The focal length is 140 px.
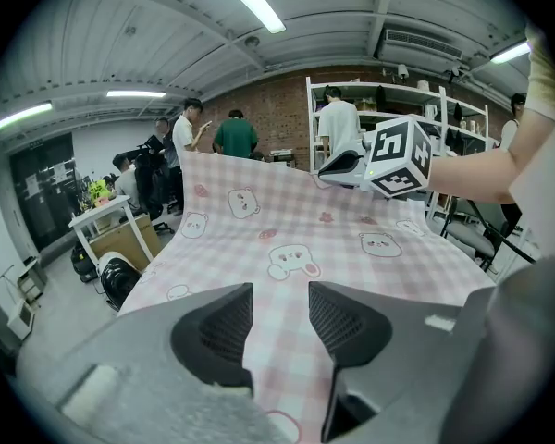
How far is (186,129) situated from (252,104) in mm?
2007

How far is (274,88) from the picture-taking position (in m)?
2.082

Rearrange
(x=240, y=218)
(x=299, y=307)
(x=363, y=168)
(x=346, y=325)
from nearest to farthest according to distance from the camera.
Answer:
(x=346, y=325) → (x=299, y=307) → (x=363, y=168) → (x=240, y=218)

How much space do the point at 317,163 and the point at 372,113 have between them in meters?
1.057

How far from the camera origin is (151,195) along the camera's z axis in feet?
4.715

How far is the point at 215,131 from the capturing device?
295.3 centimetres

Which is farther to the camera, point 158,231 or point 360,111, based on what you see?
point 158,231

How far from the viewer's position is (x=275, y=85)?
2.051 m

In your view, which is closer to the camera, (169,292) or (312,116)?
(169,292)

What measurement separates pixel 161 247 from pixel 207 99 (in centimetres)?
357.7

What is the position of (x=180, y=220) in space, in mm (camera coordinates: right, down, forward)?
(-1714, -11, 2195)

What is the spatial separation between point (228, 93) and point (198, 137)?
2.316 meters

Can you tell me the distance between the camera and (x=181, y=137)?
3.804ft

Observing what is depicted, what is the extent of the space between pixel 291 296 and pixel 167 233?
2356mm

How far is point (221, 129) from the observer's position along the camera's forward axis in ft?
5.052

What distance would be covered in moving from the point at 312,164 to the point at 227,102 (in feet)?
8.608

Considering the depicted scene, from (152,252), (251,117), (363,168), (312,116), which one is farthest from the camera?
(251,117)

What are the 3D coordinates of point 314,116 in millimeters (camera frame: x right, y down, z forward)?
(515, -1491, 1634)

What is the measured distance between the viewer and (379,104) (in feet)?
4.218

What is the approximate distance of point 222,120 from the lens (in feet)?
9.062

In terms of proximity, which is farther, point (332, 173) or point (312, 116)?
point (312, 116)

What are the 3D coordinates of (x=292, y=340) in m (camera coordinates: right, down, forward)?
(0.016, 0.130, 0.127)

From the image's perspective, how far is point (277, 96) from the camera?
7.061 ft
